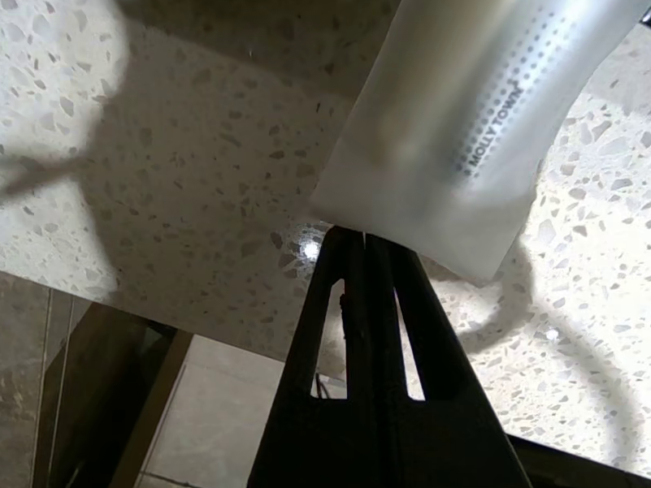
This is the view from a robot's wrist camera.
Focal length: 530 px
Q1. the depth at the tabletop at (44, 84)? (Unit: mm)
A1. Roughly 139 millimeters from the viewpoint.

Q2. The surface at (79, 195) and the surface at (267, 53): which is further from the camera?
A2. It's the surface at (79, 195).

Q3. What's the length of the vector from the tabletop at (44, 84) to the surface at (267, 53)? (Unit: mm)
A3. It comes to 60 millimeters.

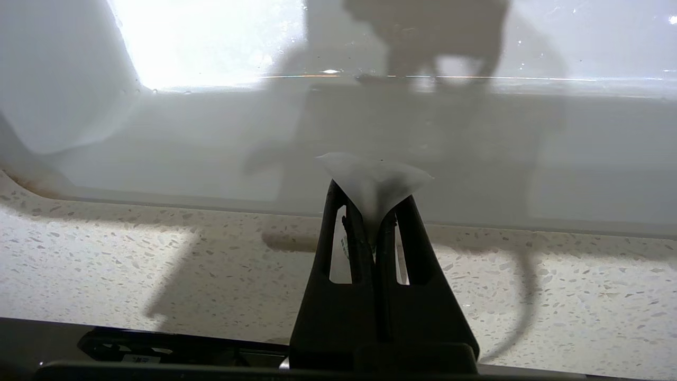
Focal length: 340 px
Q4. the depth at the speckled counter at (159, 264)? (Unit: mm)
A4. Roughly 188 millimeters from the viewpoint.

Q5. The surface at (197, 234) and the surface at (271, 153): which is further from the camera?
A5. It's the surface at (271, 153).

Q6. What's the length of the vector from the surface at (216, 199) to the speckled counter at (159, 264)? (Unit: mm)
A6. It comes to 52 millimeters.

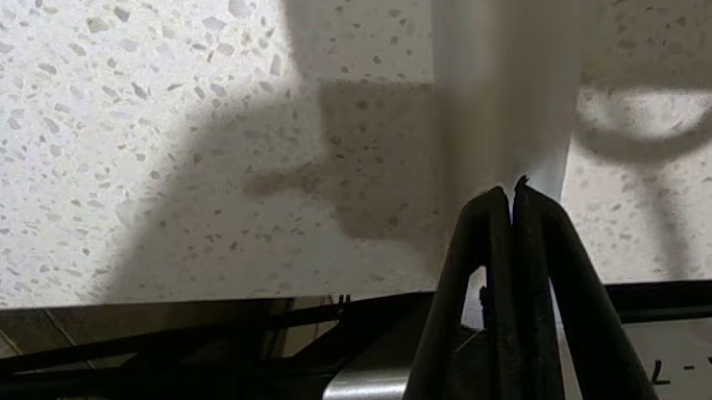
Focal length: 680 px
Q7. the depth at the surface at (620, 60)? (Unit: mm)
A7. Roughly 168 millimeters from the viewpoint.

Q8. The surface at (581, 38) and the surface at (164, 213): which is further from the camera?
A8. It's the surface at (164, 213).

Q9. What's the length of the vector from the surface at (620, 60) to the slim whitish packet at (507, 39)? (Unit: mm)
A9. It comes to 35 millimeters.

